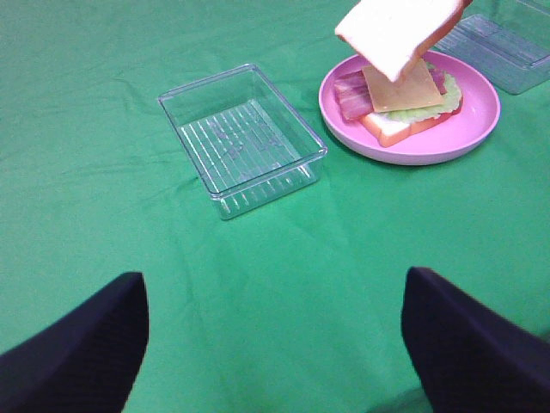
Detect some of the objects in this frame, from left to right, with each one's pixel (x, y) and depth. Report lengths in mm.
clear plastic container: [249, 149]; 516 mm
ham slice: [353, 99]; 526 mm
white bread slice: [388, 132]; 488 mm
white bread slice: [392, 35]; 411 mm
cheese slice: [418, 89]; 518 mm
green lettuce leaf: [452, 98]; 513 mm
pink plate: [457, 136]; 502 mm
clear plastic container: [510, 43]; 625 mm

